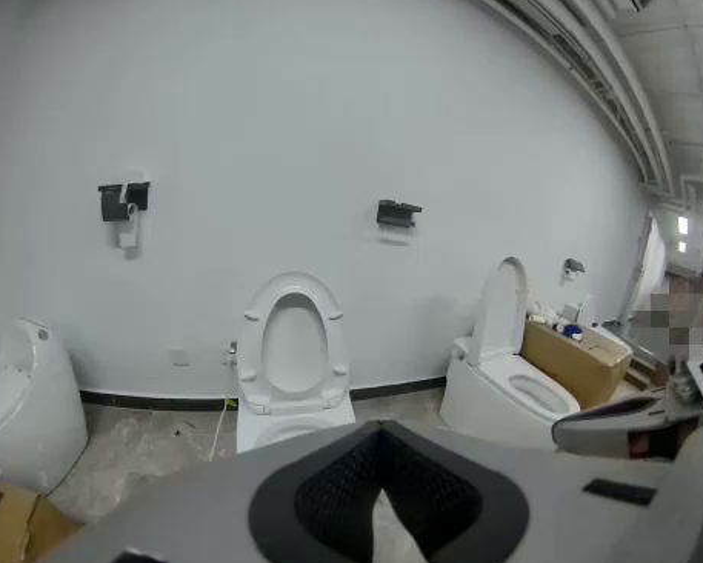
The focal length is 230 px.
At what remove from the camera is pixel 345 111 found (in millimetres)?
846

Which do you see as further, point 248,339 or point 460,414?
point 460,414

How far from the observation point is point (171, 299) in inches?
32.97

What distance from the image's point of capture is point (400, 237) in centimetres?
105.7

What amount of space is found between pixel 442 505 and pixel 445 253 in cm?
120.5

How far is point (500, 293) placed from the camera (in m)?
1.021

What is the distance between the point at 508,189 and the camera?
116.1 cm

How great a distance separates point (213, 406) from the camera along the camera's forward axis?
981 mm

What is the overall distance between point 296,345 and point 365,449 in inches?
27.28

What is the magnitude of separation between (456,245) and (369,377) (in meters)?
0.869

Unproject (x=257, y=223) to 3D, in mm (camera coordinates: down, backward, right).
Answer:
(-229, -874, -365)

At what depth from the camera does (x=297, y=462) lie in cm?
6.3

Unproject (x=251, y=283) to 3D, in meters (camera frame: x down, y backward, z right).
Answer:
(0.004, -0.924, -0.412)

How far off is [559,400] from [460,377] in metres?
0.474

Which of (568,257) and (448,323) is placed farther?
(568,257)

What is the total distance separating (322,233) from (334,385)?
0.597 m

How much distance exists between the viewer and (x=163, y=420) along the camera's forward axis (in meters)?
0.847

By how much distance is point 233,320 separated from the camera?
93.6 cm

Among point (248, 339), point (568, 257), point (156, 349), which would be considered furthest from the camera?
point (568, 257)

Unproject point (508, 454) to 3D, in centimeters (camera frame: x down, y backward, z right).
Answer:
(5.9, -5.6, 5.4)

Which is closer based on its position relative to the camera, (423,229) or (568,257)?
(423,229)

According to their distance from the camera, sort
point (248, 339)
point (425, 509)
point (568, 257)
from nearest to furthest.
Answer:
point (425, 509), point (248, 339), point (568, 257)

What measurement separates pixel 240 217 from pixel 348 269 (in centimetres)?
49.0
